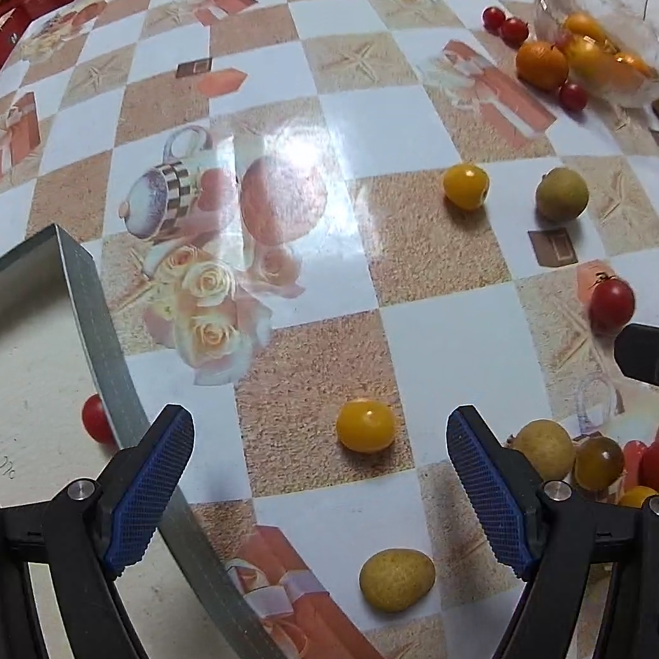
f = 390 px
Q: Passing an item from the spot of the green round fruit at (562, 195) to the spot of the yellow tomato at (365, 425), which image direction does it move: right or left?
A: left
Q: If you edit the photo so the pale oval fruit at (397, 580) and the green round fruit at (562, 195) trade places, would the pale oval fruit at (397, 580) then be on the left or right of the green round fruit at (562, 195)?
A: right
